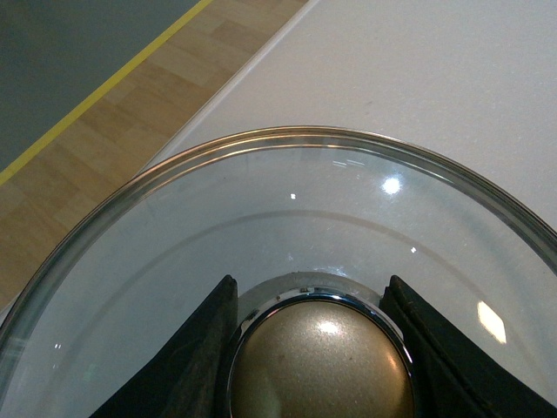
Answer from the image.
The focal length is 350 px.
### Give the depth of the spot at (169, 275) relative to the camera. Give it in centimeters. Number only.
17.6

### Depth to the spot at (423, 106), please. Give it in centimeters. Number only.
22.9

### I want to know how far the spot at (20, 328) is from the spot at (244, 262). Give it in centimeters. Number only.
9.6

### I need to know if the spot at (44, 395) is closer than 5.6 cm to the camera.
no

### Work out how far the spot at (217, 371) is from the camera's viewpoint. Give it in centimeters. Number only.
7.4

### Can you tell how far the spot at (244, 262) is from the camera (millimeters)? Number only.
179

